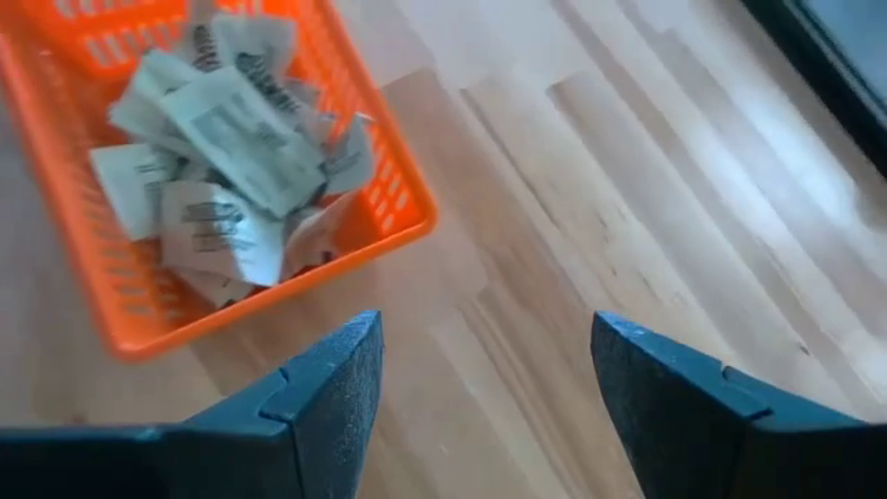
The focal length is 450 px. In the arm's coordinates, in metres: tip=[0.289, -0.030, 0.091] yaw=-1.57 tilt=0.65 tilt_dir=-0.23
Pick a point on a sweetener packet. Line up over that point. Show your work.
Sweetener packet: at (219, 236)
Spot straight below the gripper: (431, 352)
Gap right in the image: about -0.086 m
Gap up in the image: about 0.039 m
Image right, in the arm's axes = (cos(yaw), sin(yaw)) = (cos(-1.57), sin(-1.57)) = (0.001, -1.000)
Image up, in the arm's axes = (-sin(yaw), cos(yaw)) = (1.000, 0.001)
Move = gap right * image right + gap up * image up = -0.086 * (0.001, -1.000) + 0.039 * (1.000, 0.001) = (0.039, 0.086) m
Target = tip + move = (0.289, -0.030) + (0.039, 0.086) = (0.328, 0.056) m
Distance to move = sqrt(0.039^2 + 0.086^2) = 0.094 m
Lined up already (within 0.02 m)? 0.094 >= 0.02, so no
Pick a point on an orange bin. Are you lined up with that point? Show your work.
Orange bin: at (75, 42)
Spot straight below the gripper: (431, 352)
Gap right in the image: about -0.156 m
Gap up in the image: about 0.121 m
Image right, in the arm's axes = (cos(yaw), sin(yaw)) = (cos(-1.57), sin(-1.57)) = (0.001, -1.000)
Image up, in the arm's axes = (-sin(yaw), cos(yaw)) = (1.000, 0.001)
Move = gap right * image right + gap up * image up = -0.156 * (0.001, -1.000) + 0.121 * (1.000, 0.001) = (0.121, 0.156) m
Target = tip + move = (0.289, -0.030) + (0.121, 0.156) = (0.410, 0.126) m
Distance to move = sqrt(0.121^2 + 0.156^2) = 0.197 m
Lined up (within 0.02 m)? 0.197 >= 0.02, so no
